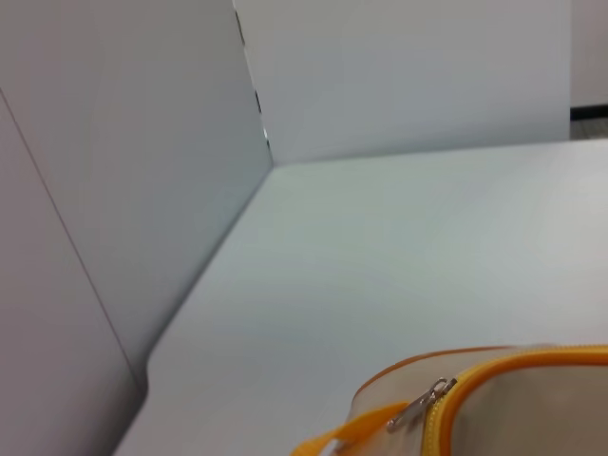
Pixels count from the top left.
nearer to lens (the point at [159, 177] / the point at [488, 115]) = The point at [159, 177]
proximity winner the point at [140, 16] vs the point at [597, 293] = The point at [597, 293]
closer one (the point at [324, 230], the point at [47, 32]) = The point at [47, 32]
sensor-to-point at [593, 181] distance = 63 cm
